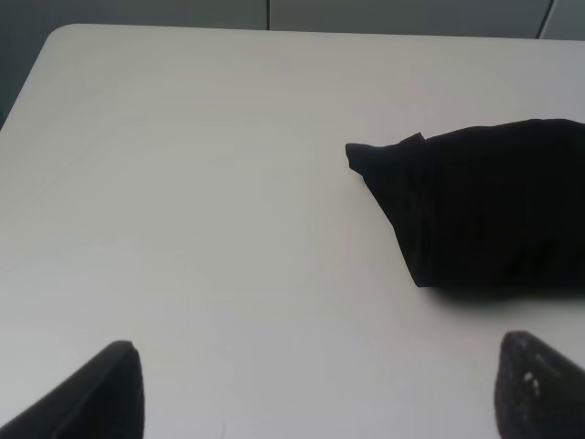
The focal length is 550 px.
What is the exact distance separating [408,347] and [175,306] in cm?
18.1

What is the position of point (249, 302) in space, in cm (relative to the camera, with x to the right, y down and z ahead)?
(-3.3, 6.8, 43.9)

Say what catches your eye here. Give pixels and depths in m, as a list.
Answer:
- clothes (484,215): 0.438 m

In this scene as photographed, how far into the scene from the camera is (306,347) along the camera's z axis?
416 mm

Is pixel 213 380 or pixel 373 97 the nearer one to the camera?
pixel 213 380

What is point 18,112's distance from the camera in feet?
1.867

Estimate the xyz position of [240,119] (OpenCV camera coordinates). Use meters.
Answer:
(-0.053, -0.101, 0.575)

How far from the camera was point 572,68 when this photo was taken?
65.2cm

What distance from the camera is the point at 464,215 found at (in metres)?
0.436

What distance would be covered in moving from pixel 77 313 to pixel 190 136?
0.211 m

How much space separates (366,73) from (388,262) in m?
0.258

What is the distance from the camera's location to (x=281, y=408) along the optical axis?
386 millimetres

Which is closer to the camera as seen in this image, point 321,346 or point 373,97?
point 321,346

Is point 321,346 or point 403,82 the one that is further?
point 403,82

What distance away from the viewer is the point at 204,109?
584 mm

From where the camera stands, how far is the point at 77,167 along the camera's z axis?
52.4 centimetres

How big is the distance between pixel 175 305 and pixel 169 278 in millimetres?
26

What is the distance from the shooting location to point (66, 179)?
514 millimetres
